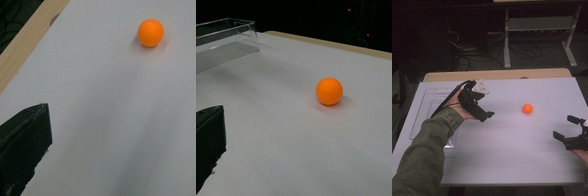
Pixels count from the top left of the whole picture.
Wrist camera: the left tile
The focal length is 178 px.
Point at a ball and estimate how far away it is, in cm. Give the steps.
Pixel: (150, 33)
Endpoints: (150, 19), (150, 46)
Size in the image = 46 - 19 = 27 px
Actual size: about 4.0 cm
Distance = focal length * actual size / size in the image = 178 * 4.0 / 27 = 26.4 cm
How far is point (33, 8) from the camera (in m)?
1.548
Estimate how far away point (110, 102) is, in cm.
27.0
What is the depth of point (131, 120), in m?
0.251
